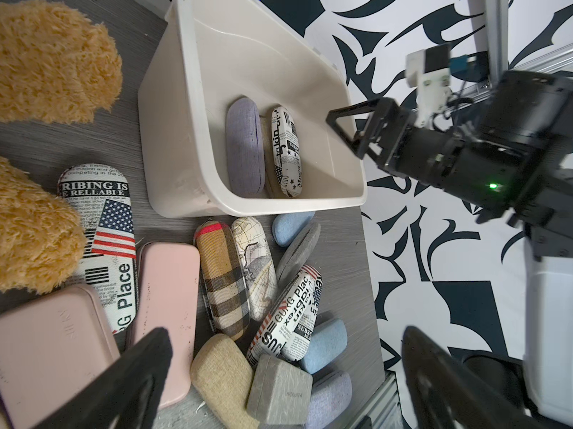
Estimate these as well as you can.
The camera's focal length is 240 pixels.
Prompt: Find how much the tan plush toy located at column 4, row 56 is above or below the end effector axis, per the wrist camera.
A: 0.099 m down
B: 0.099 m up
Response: B

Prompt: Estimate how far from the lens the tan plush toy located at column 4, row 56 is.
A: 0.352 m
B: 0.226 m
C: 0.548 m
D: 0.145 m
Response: D

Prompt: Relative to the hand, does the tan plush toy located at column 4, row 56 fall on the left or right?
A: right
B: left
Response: B

